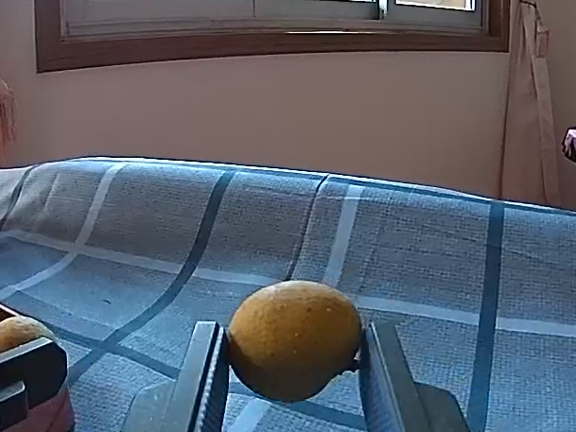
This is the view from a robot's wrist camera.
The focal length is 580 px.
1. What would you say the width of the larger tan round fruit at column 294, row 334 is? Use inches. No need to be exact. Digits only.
1
